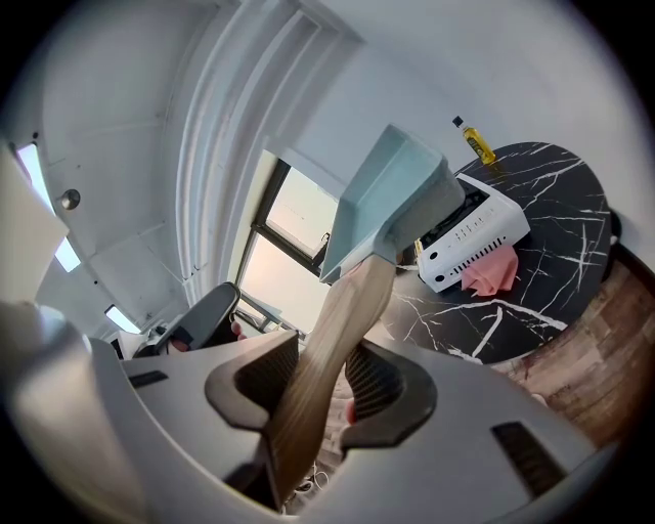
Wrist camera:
The estimated depth of the surface at (248, 308) from the camera is 3.15 m.
A straight line from the surface at (353, 169) to the surface at (248, 308) would be 3.38 m long.
From the lens, the surface at (299, 120) is about 0.88 m away.
The extra depth of the surface at (279, 270) over the surface at (197, 154) is 1.44 m.
